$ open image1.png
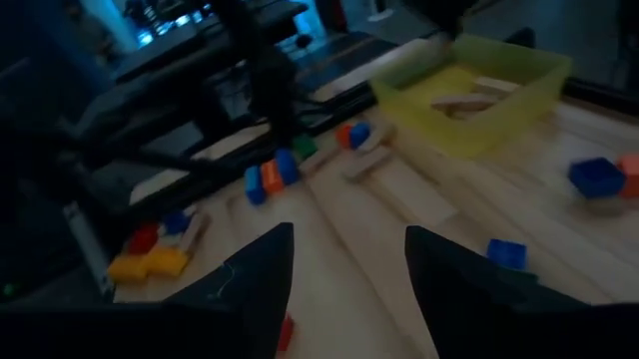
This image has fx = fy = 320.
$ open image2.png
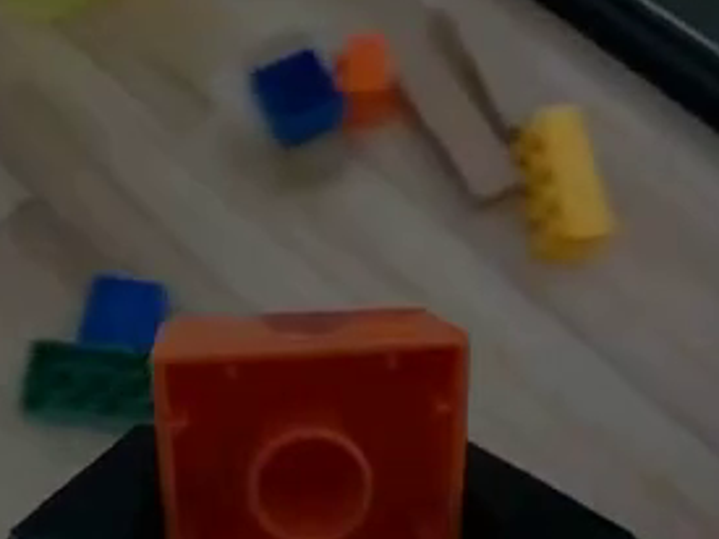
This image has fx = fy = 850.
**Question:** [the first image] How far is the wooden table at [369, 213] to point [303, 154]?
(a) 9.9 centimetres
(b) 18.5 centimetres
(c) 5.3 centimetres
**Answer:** b

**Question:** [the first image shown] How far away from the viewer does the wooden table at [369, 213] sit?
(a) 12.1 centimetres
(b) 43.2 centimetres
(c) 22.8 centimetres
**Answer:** b

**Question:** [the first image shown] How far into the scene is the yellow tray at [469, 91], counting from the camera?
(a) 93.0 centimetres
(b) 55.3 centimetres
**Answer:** b

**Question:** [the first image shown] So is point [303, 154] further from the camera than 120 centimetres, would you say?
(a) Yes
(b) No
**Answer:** b

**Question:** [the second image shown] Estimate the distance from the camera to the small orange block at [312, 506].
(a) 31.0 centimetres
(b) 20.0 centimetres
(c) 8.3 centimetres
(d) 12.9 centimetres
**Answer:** c

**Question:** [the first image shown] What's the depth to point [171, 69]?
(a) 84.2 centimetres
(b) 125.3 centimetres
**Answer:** a

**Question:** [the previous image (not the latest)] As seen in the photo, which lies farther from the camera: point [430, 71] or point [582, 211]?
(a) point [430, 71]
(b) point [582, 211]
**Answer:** a

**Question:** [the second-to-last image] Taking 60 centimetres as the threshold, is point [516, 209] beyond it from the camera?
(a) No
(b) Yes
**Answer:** a

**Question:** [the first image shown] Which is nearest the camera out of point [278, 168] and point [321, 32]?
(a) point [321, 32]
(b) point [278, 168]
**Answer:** b

